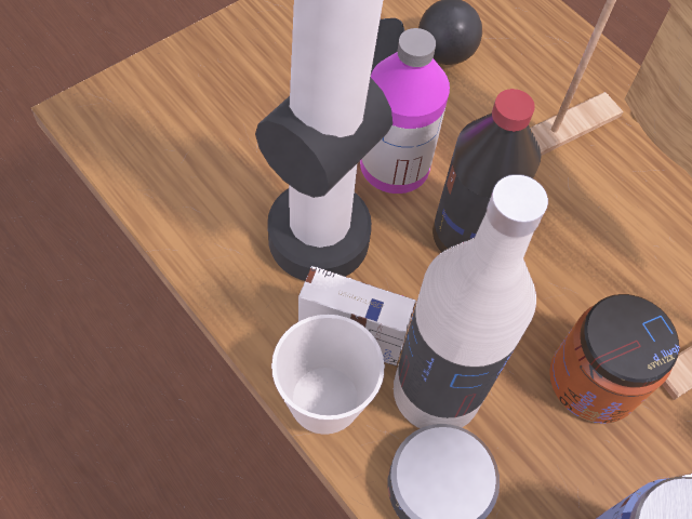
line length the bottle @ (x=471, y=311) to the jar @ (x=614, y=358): 17.5 cm
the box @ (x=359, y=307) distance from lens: 67.3 cm
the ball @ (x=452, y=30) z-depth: 84.1 cm
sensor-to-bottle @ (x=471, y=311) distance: 52.3 cm
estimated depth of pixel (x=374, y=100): 61.9 cm
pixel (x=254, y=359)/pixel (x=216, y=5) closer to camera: Pixel (x=254, y=359)
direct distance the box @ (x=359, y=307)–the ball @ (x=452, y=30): 33.0 cm
